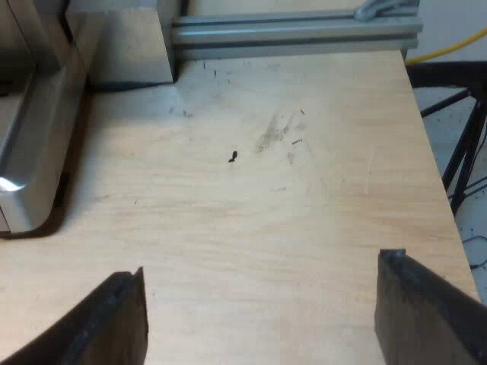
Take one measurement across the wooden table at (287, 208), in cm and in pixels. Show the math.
True span ≈ 29.0 cm
Endpoints: (67, 208), (450, 208)
Span in the image = 450 - 67 = 383 px
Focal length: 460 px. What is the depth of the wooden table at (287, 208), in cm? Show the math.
Distance from the camera = focal length * true span / span in the image = 460 * 29.0 / 383 = 34.8 cm
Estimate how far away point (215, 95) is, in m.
0.44
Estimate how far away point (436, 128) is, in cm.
148.7
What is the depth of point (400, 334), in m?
0.10
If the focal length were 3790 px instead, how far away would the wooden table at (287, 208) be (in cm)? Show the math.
Distance from the camera = focal length * true span / span in the image = 3790 * 29.0 / 383 = 287.0 cm
